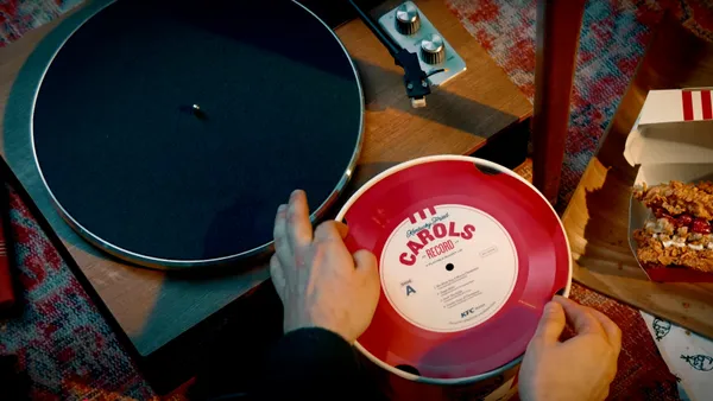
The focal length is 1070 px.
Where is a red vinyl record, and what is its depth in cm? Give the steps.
Location: (456, 265)
Edge pixels: (454, 156), (459, 379)
Size in the image = √((459 - 454)² + (379 - 156)²) = 223 px
Physical size ≈ 18.0 cm
Distance = focal length × physical size / size in the image = 1070 × 18.0 / 223 = 86.4 cm
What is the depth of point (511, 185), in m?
0.886
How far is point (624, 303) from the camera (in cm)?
100.4
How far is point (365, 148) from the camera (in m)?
0.945
